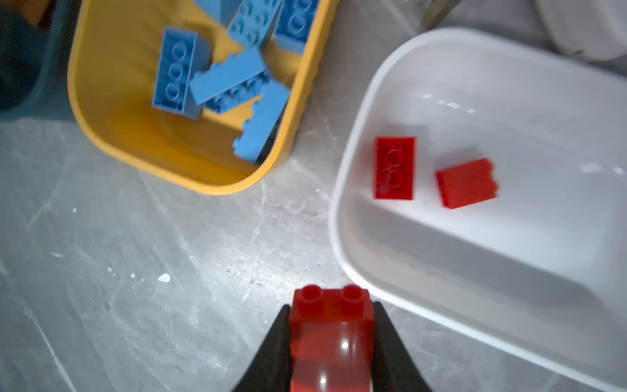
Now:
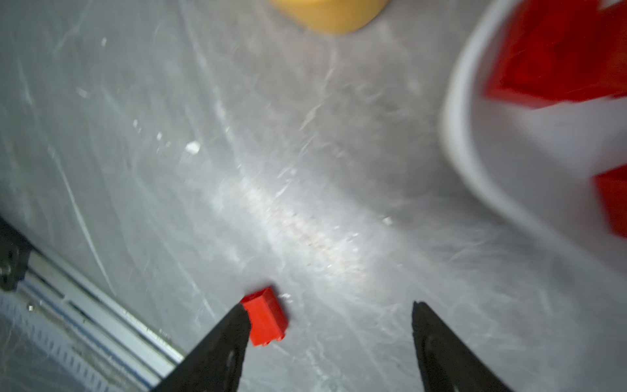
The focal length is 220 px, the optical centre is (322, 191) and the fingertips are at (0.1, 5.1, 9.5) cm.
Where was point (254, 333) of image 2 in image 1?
out of view
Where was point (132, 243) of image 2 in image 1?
[117, 379]
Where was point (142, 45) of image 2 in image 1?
[109, 207]
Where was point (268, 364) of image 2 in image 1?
out of view
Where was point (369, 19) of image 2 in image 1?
[282, 161]
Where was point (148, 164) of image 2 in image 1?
[125, 301]
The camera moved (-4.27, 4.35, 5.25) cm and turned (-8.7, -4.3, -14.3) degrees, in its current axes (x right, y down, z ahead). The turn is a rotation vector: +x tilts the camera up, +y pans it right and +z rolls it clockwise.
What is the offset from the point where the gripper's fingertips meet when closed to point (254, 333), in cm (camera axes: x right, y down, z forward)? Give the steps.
In image 1: out of view, so can't triangulate
Estimated depth ≈ 19.6 cm
Right of the camera ≈ -6.1 cm
Down from the camera ≈ 11.8 cm
From the fingertips = (right, down, depth) − fingertips = (-6.1, 11.8, 19.6) − (0.1, 5.1, 9.5) = (-6.2, 6.7, 10.1) cm
If I closed now, would that point be between the fingertips? no
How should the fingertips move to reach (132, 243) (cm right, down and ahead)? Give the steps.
In image 1: (117, 379)
Lens distortion: small, but non-square pixels can throw off triangulation
Estimated depth ≈ 23.0 cm
Right of the camera ≈ -20.1 cm
Down from the camera ≈ 5.1 cm
From the fingertips = (right, down, depth) − fingertips = (-20.1, 5.1, 23.0) − (0.1, 5.1, 9.5) = (-20.2, 0.0, 13.5) cm
If I closed now, would that point be between the fingertips? no
